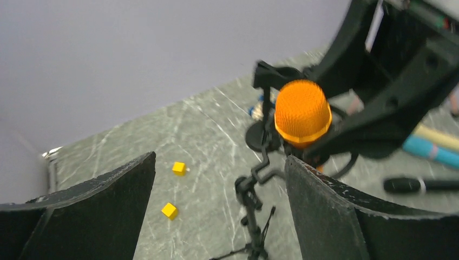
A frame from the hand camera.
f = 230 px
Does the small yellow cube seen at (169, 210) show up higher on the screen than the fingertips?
no

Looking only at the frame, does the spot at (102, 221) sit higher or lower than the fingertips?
lower

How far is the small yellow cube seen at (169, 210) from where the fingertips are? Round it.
approximately 17 in

